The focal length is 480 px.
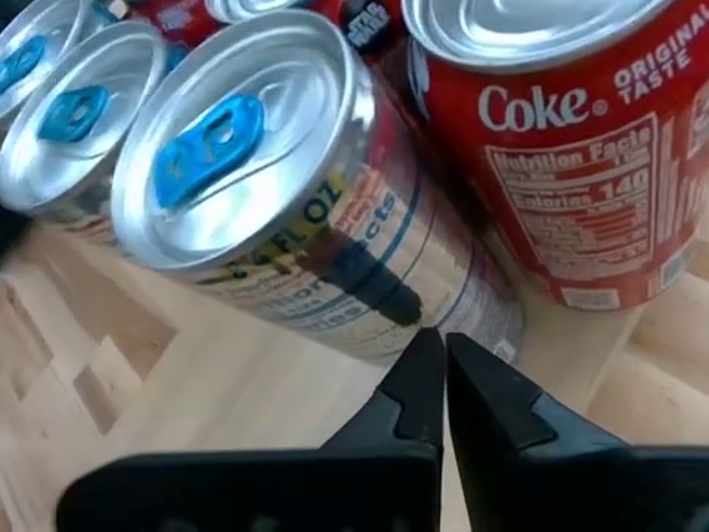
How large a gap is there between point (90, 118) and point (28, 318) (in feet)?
1.352

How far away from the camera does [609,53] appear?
0.070m

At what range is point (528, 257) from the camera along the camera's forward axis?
135 millimetres

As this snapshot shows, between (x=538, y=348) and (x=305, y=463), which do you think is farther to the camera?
(x=538, y=348)

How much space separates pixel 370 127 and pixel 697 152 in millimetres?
68

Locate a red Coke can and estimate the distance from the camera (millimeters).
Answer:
(575, 133), 79 millimeters

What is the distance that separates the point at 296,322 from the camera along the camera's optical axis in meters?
0.109

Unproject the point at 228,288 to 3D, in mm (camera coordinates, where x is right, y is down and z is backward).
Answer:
(-23, 4, -90)

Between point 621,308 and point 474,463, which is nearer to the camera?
point 474,463

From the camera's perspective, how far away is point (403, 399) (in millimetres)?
70

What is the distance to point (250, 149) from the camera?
83 millimetres

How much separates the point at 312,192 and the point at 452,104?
0.108 feet

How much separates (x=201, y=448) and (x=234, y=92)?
0.194 meters

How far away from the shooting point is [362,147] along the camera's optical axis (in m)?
0.082

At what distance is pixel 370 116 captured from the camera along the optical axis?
8.3cm

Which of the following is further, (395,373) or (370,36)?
(370,36)

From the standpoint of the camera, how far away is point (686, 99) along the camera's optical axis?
76 mm

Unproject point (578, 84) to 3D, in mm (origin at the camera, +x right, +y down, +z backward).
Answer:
(36, -29, -73)

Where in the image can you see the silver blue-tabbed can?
(368, 309)
